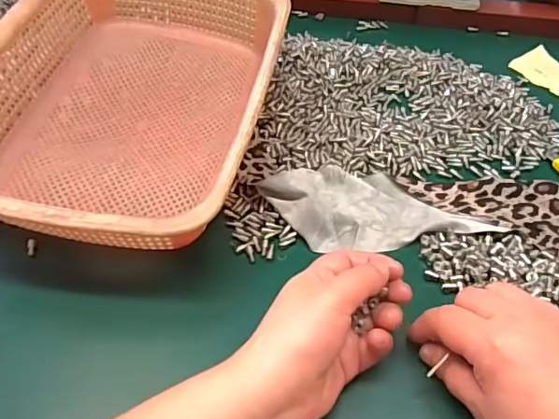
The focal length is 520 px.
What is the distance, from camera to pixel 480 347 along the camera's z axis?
283 millimetres

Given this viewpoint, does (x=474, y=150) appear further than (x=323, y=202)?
Yes

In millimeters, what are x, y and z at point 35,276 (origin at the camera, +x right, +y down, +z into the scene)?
(-174, 47, 412)

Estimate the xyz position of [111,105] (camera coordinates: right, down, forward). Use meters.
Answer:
(-0.150, -0.096, 0.490)

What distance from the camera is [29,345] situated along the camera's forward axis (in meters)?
0.396

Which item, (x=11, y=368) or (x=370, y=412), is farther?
(x=11, y=368)

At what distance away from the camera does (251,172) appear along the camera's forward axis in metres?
0.449

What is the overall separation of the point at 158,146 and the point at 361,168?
0.579 feet

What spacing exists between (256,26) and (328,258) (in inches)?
10.83

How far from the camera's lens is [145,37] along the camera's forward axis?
531 mm

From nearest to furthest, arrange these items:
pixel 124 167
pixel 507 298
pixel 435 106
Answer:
pixel 507 298
pixel 124 167
pixel 435 106

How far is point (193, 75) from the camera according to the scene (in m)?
0.515

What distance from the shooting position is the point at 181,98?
1.645 ft

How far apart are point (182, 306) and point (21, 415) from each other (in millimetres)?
118

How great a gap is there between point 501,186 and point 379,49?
0.728ft

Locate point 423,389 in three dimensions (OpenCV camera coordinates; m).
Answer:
(0.092, 0.113, 0.334)

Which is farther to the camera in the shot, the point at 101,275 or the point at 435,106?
the point at 435,106

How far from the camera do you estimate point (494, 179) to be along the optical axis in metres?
0.435

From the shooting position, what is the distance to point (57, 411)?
0.385m

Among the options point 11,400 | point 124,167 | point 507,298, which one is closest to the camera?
point 507,298

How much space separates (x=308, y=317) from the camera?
11.34 inches

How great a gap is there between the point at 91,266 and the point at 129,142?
0.369 feet

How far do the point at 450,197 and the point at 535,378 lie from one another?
0.194 m
